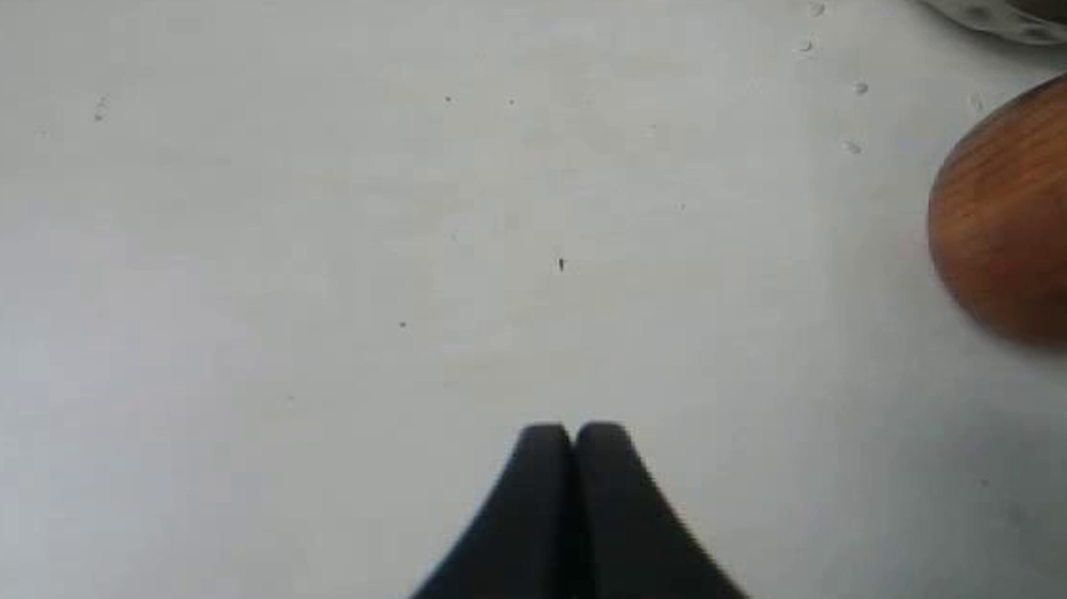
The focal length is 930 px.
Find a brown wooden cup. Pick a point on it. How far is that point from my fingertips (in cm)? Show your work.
Where the fingertips would meet: pixel (574, 496), depth ≈ 12.0 cm
Brown wooden cup: pixel (1026, 251), depth ≈ 23.4 cm
Forward = object depth − fingertip depth = 23.4 − 12.0 = 11.4 cm
Right of the fingertips ≈ 11.4 cm
Down from the fingertips ≈ -3.1 cm
Distance = √(forward² + right² + down²) = √(11.4² + 11.4² + (-3.1)²) = 16.4 cm
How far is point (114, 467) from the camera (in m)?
0.246
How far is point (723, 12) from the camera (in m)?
0.304
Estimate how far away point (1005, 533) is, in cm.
27.1
